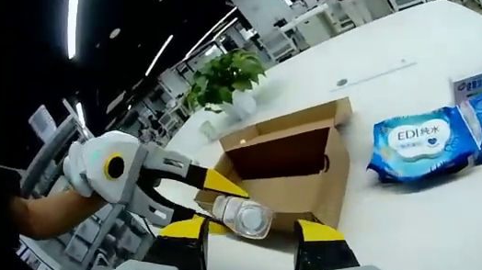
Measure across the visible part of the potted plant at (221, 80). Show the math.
Real span ~ 24.1 cm
Opposite edges: (194, 76), (252, 85)
Apparent span = sqrt((252 - 194)**2 + (85 - 76)**2) = 59 px
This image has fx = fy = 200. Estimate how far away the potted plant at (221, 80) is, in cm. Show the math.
Depth = focal length * real span / apparent span = 200 * 24.1 / 59 = 81.7 cm
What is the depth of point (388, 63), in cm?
44.4
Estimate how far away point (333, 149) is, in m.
0.27
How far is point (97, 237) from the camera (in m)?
1.39
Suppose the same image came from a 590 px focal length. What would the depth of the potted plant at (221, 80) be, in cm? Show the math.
Depth = focal length * real span / apparent span = 590 * 24.1 / 59 = 241.0 cm
